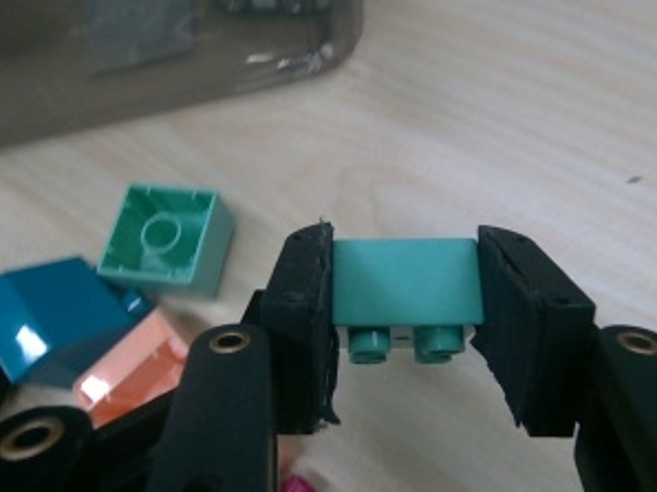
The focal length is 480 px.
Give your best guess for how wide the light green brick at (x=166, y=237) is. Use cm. approximately 3.6cm
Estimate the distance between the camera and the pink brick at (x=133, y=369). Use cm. approximately 13.6cm
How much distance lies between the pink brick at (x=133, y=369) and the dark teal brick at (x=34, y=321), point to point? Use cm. approximately 3.0cm
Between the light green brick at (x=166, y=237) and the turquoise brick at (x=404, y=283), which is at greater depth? the light green brick
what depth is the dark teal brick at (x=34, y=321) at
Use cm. approximately 13.3cm
